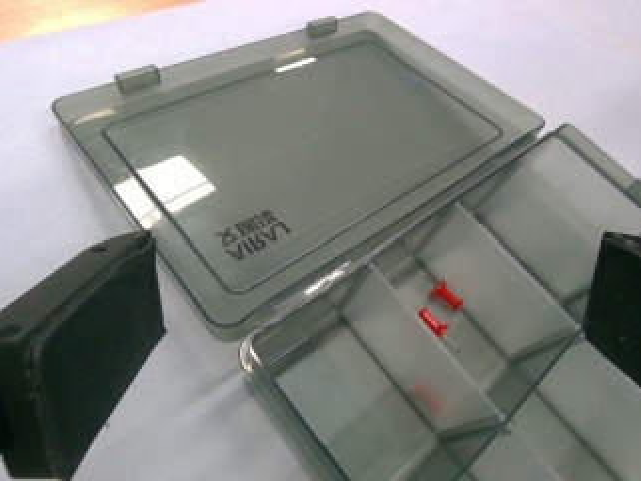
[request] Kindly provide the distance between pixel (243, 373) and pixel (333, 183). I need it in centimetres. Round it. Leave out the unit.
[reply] 10
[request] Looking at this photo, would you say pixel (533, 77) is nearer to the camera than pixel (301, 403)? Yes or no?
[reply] no
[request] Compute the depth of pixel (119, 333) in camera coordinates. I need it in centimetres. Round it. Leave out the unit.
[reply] 7
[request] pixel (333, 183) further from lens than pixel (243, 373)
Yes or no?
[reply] yes
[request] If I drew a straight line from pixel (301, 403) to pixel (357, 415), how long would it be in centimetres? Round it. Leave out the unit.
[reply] 2
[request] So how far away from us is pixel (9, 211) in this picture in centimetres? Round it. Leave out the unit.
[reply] 17
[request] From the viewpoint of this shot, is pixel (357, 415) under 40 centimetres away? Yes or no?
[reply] yes
